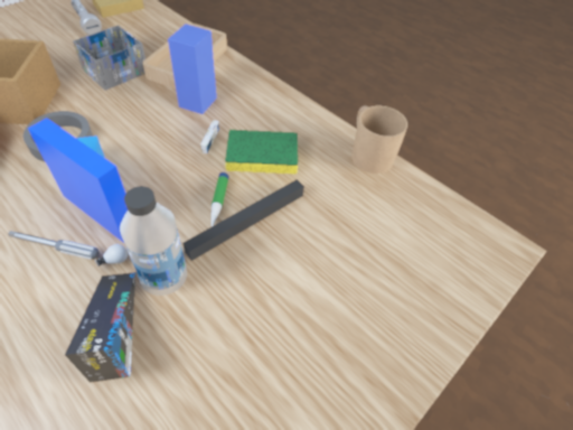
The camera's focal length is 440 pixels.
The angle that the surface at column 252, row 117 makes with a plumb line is 90°.
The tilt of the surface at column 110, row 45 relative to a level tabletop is 90°.
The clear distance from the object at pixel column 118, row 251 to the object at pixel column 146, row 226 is 23mm.
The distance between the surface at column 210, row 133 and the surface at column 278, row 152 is 119mm.
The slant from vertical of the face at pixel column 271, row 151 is 90°.
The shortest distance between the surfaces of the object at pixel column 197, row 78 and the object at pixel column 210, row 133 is 43mm.
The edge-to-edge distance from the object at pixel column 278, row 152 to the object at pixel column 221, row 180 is 15mm.
